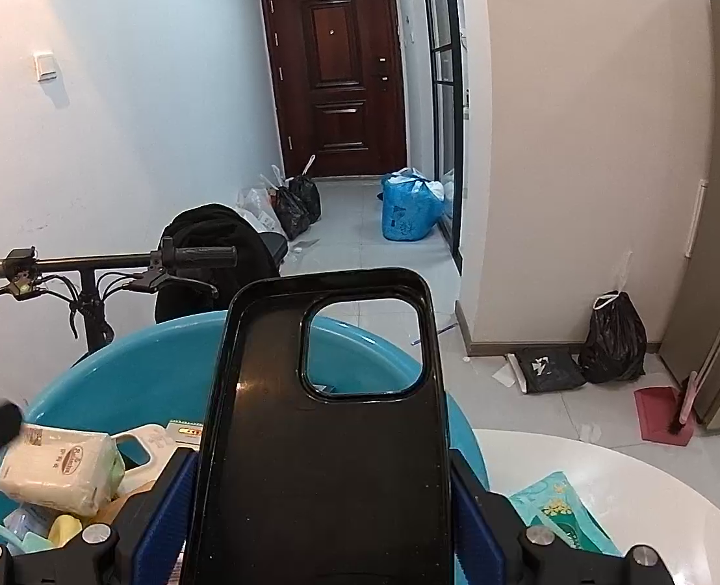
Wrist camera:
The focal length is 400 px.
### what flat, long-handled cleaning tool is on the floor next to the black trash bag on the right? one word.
dustpan

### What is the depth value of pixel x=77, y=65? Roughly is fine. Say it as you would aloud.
thirty-five inches

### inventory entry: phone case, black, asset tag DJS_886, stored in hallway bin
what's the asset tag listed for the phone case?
it's DJS_886

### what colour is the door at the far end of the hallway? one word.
brown

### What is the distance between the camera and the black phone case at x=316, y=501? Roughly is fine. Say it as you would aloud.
four inches

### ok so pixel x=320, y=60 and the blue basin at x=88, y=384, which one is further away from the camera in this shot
pixel x=320, y=60

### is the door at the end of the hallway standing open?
no, the door is closed.

